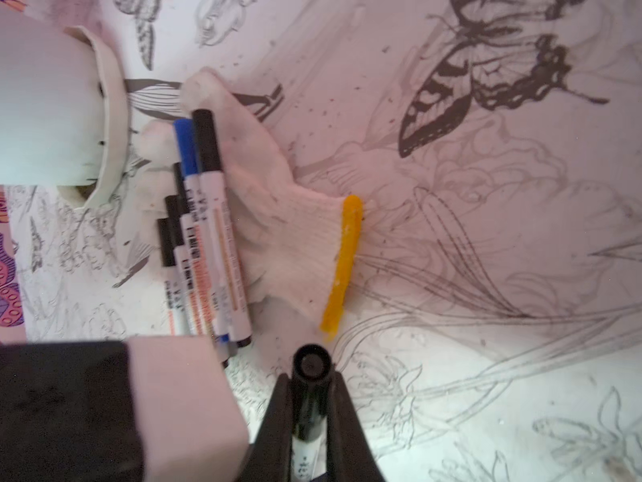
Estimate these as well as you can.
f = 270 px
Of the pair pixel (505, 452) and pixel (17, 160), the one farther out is pixel (17, 160).
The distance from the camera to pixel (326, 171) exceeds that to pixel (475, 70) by 3.6 centimeters.
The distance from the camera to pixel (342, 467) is 6.1 centimeters.
